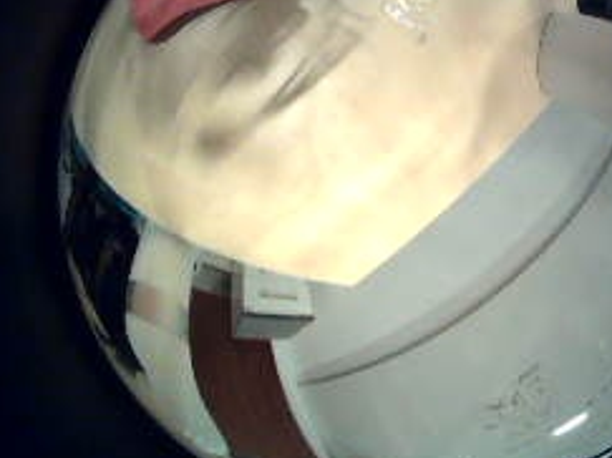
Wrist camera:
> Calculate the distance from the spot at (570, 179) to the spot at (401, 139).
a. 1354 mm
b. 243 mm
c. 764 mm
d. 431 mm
c.
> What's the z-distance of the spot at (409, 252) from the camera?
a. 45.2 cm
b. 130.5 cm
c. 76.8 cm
c.
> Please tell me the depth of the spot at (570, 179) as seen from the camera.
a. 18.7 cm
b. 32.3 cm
a.
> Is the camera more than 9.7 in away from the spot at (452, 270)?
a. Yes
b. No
a.
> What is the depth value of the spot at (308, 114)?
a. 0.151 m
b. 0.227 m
a.
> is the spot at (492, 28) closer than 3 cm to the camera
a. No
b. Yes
a.
